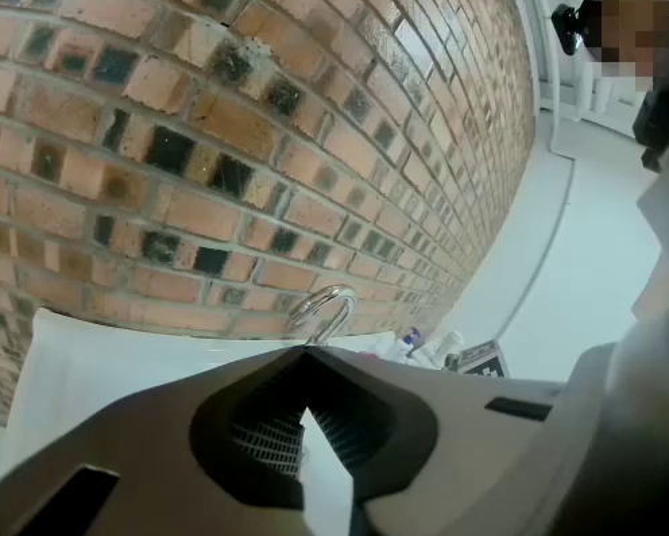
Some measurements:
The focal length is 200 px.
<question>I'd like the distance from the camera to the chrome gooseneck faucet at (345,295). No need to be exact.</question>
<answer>34 cm</answer>
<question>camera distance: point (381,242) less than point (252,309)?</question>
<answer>no</answer>
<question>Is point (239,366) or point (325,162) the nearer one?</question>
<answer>point (239,366)</answer>
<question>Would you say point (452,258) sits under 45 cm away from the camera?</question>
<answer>no</answer>
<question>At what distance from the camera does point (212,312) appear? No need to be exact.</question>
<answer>31 cm</answer>
